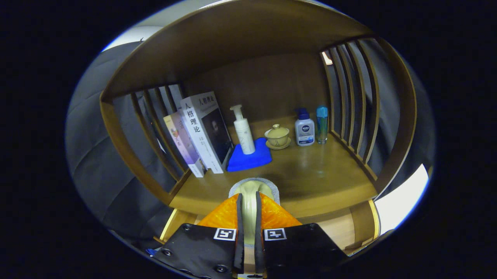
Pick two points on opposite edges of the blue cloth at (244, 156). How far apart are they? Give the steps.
Real span ≈ 13.0 cm
Edges: (229, 161), (269, 149)
Span in pixels = sqrt((269 - 229)^2 + (161 - 149)^2) = 42 px
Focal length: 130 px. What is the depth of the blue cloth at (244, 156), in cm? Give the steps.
Depth = focal length * real span / span in pixels = 130 * 13.0 / 42 = 40.2 cm
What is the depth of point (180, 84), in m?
0.386
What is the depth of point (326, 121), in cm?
33.7
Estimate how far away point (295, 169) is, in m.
0.315
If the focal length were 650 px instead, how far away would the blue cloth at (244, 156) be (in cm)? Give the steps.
Depth = focal length * real span / span in pixels = 650 * 13.0 / 42 = 201.2 cm
